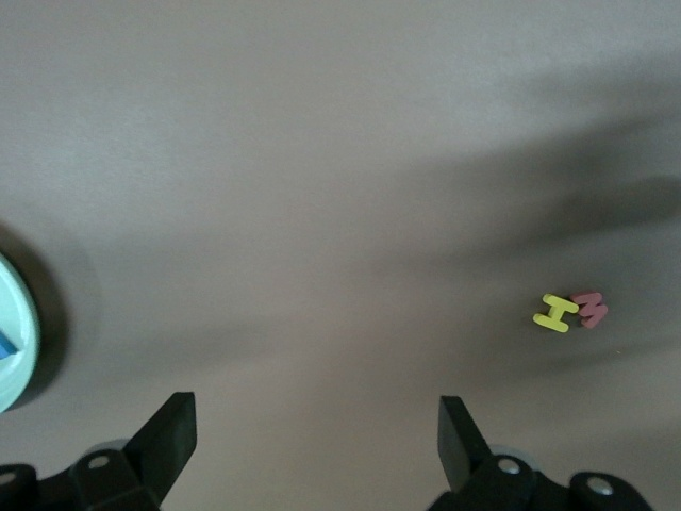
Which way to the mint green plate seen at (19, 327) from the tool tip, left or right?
left
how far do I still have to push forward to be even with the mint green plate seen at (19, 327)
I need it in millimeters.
193 mm
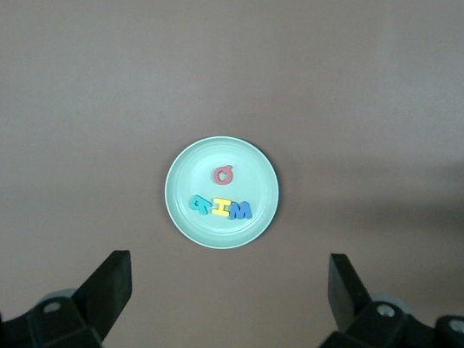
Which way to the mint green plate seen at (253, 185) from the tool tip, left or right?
right
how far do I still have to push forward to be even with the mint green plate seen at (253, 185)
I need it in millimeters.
439 mm
